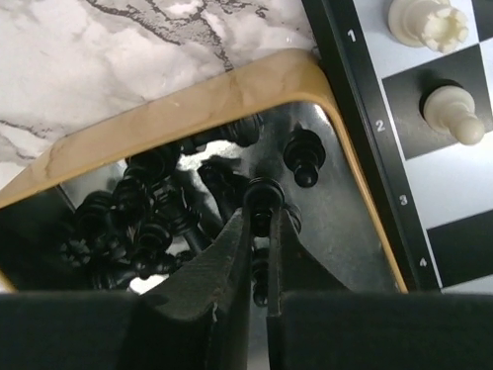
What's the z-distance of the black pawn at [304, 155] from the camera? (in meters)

0.155 meters

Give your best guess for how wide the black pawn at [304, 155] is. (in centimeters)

1.5 centimeters

